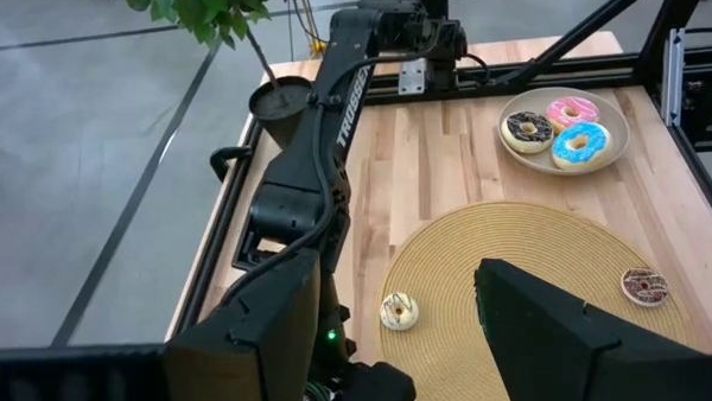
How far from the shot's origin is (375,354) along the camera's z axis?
48.4 cm

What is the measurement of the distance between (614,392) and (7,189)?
9.963 feet

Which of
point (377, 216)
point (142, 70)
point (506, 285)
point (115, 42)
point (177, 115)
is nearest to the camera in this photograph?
point (506, 285)

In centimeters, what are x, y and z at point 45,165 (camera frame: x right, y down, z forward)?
(-187.3, -21.1, 235.0)

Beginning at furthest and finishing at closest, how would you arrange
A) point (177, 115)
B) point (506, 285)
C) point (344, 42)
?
point (177, 115) → point (344, 42) → point (506, 285)

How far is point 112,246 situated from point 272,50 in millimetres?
1581

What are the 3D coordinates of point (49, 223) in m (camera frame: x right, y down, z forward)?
(-1.607, 0.121, 2.037)

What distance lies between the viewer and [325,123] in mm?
333

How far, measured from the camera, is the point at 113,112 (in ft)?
8.464

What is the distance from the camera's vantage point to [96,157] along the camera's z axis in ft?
7.582

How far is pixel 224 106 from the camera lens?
94.48 inches

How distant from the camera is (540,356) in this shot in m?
0.073

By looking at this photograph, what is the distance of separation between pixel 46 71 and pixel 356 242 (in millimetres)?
3675

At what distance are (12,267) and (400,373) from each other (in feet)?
7.575

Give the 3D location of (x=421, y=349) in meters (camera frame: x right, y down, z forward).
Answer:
(0.082, 0.185, 0.474)

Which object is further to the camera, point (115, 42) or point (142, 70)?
point (115, 42)

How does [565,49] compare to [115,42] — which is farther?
[115,42]

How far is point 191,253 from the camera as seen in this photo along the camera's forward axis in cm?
174.6

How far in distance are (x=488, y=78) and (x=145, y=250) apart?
1.702 metres

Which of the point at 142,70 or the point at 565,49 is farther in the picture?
the point at 142,70

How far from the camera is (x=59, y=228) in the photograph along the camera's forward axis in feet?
6.553

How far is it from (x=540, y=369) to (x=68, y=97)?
11.578 feet

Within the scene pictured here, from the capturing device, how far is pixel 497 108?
71.1cm
